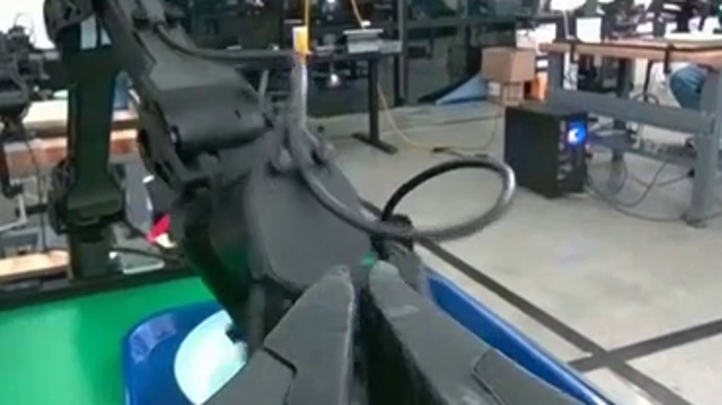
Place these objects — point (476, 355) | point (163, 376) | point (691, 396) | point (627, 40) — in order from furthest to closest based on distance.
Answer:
1. point (627, 40)
2. point (691, 396)
3. point (163, 376)
4. point (476, 355)

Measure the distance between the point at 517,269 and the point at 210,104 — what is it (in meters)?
2.532

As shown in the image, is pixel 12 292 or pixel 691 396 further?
pixel 691 396

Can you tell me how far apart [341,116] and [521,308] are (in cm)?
311.9

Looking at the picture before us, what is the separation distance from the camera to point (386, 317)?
0.085m

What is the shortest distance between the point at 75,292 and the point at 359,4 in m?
4.689

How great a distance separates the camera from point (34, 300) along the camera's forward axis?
2.443 feet

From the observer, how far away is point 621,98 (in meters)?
3.460

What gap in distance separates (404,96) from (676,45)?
2639 millimetres

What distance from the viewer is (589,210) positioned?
333.6cm

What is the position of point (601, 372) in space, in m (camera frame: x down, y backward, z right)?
(0.528, -2.053, 0.740)

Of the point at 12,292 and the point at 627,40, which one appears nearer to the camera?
the point at 12,292

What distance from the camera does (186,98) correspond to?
33.3cm

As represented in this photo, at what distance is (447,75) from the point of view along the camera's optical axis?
557.0 cm

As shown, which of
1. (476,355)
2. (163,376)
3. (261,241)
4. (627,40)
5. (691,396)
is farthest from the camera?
(627,40)

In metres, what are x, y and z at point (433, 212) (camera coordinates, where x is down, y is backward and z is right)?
(0.051, -3.430, 0.371)

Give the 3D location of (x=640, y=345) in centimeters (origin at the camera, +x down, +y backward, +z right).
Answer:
(47.0, -219.0, 91.5)

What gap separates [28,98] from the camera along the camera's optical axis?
1.590 meters

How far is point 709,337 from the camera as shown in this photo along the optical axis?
222.3 cm

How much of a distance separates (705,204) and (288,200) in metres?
3.305

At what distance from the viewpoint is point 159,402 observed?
549 mm

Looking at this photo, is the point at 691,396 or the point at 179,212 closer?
the point at 179,212

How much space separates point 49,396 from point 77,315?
15.2cm
